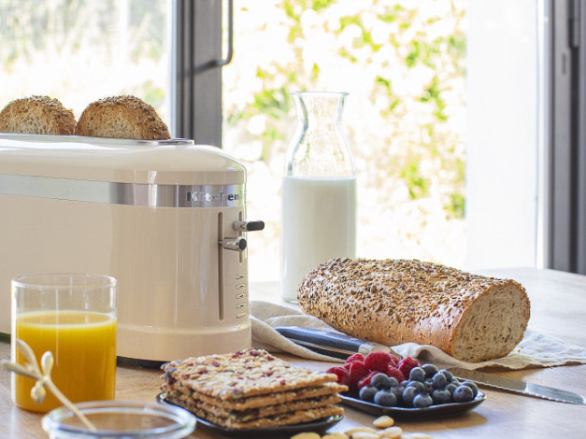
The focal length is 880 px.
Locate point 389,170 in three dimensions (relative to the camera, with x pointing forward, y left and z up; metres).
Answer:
(4.44, -0.48, 0.24)

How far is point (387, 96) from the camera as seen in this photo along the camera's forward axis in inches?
174

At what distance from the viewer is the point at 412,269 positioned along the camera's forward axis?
1.35 m

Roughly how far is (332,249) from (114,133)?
0.50 metres

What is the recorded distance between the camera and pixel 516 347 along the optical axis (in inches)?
50.0

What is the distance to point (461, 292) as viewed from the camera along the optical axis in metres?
1.21

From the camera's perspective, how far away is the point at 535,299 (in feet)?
5.64

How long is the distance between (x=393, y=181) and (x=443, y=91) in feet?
1.72

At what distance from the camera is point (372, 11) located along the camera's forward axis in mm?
4352

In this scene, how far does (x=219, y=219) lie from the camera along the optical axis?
3.61ft

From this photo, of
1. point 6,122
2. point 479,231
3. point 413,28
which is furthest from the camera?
point 413,28

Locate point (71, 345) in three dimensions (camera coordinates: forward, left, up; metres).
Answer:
(0.88, 0.22, -0.13)

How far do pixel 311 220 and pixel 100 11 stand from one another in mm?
1410

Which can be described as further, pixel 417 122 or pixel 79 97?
pixel 417 122

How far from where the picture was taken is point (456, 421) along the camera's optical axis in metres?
0.93

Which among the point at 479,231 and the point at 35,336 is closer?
the point at 35,336

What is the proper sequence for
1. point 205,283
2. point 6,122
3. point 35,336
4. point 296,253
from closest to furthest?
point 35,336
point 205,283
point 6,122
point 296,253

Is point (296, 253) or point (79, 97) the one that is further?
point (79, 97)

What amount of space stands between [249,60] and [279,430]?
3.29m

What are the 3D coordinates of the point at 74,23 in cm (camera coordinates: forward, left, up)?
(266, 67, 60)

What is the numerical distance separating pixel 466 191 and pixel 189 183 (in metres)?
2.70

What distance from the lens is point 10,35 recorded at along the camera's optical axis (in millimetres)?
2599

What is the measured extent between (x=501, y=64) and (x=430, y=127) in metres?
1.07
